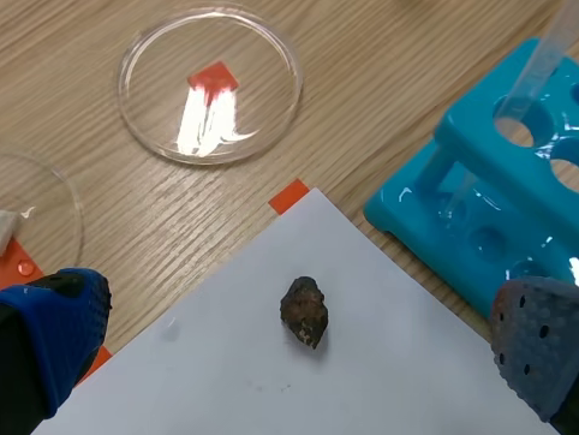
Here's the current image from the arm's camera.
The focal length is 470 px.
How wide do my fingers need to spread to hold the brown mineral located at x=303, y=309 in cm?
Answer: 1.9 cm
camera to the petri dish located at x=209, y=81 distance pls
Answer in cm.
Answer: 23.7 cm
